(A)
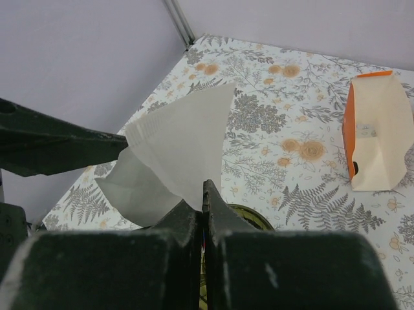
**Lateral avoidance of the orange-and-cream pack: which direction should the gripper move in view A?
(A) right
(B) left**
(B) left

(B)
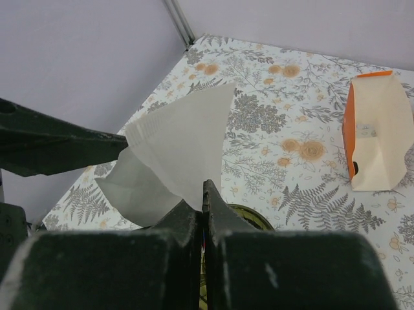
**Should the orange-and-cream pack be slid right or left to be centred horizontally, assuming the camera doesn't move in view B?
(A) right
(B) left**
(B) left

